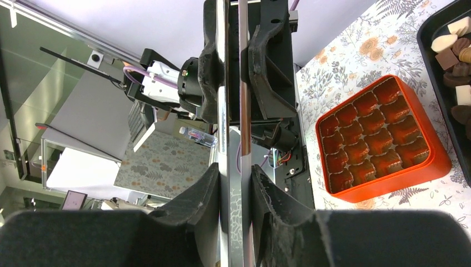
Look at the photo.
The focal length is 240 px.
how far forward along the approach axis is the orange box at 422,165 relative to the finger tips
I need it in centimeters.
9.9
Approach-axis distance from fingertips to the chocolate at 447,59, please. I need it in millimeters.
262
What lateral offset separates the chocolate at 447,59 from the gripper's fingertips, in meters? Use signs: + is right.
+0.342
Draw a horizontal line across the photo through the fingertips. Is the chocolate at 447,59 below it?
no
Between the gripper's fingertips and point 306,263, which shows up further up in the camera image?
the gripper's fingertips
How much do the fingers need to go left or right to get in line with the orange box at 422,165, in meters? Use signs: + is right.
+0.258
